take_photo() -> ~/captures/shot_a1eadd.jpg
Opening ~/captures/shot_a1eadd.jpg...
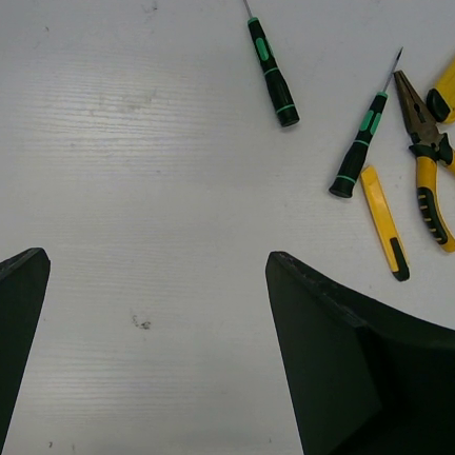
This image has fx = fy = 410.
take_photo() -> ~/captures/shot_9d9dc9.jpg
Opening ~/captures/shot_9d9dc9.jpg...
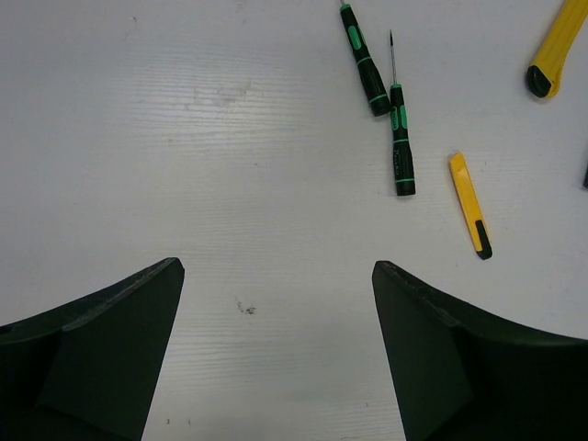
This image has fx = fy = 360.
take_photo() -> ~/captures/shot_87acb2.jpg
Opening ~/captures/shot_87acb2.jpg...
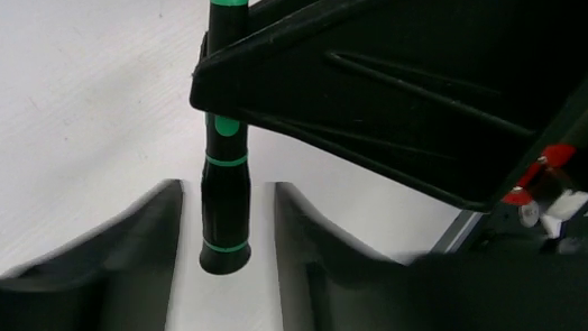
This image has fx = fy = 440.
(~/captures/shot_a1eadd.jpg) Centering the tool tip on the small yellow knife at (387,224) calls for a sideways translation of 18.8cm to the right.
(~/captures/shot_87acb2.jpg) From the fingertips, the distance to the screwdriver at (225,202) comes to 1.7cm.
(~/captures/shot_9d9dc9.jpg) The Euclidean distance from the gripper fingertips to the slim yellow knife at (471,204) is 24.6cm.
